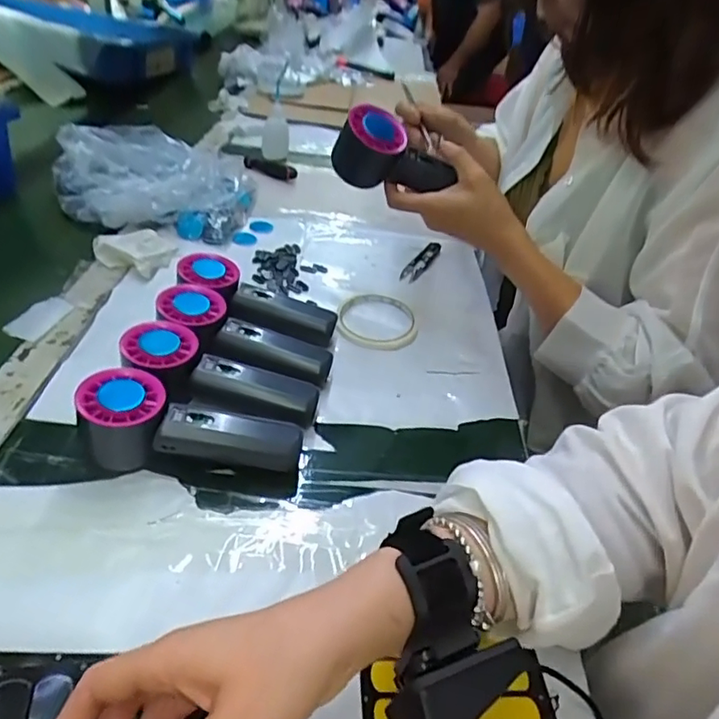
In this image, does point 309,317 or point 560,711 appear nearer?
point 560,711

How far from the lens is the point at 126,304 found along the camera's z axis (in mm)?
563

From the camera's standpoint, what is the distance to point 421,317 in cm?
59.8

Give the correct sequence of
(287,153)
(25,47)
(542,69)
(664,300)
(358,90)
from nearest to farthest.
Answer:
(664,300) → (542,69) → (287,153) → (25,47) → (358,90)

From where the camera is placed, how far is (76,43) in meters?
1.040

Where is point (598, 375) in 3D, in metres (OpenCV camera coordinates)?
(0.210, 0.014, 0.500)

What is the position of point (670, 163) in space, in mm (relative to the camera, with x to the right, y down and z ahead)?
(250, -158, 458)

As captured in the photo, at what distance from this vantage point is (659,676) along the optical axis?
0.963 feet

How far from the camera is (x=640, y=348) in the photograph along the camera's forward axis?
18.81 inches

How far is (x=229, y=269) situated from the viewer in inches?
21.70

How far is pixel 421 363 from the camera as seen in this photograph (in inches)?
21.53

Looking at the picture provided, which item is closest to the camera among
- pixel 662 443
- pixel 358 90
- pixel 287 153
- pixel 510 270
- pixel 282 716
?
pixel 282 716

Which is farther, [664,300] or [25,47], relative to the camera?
[25,47]

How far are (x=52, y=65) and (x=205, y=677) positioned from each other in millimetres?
1143

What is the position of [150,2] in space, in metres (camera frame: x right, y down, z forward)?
(-0.640, -1.092, 1.741)

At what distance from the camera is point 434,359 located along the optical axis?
1.817ft

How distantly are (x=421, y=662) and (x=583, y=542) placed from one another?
3.81 inches

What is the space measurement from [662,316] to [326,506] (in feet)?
1.043

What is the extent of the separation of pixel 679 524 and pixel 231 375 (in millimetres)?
324

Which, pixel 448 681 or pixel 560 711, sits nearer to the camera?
pixel 448 681

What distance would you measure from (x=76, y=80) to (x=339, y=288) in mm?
762

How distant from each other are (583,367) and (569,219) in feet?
0.558

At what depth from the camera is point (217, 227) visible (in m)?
0.687
